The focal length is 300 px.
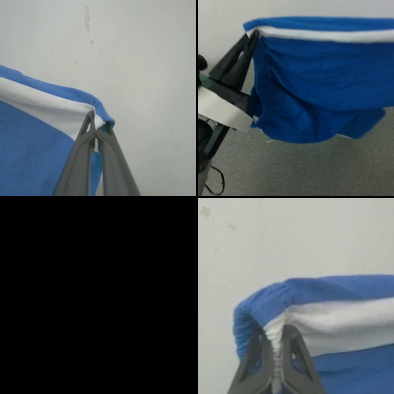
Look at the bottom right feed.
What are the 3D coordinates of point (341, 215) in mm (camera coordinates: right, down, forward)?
(90, -159, 611)

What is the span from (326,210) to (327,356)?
1.598ft

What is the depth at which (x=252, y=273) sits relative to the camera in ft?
1.761

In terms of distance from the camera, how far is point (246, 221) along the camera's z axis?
522 millimetres

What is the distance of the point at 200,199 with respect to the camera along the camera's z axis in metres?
0.483

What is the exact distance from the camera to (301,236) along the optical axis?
0.573 meters

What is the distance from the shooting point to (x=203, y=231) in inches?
19.29

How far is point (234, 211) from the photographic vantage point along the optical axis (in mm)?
511

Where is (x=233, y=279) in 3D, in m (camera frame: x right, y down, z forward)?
(-0.108, -0.028, 0.521)

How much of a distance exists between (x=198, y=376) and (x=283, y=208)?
13.09 inches

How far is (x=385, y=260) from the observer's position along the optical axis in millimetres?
678

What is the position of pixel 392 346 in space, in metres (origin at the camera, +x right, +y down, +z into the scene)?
(0.054, 0.028, 0.169)

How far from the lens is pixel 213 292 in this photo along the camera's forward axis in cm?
50.7

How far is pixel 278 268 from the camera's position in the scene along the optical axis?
1.832ft
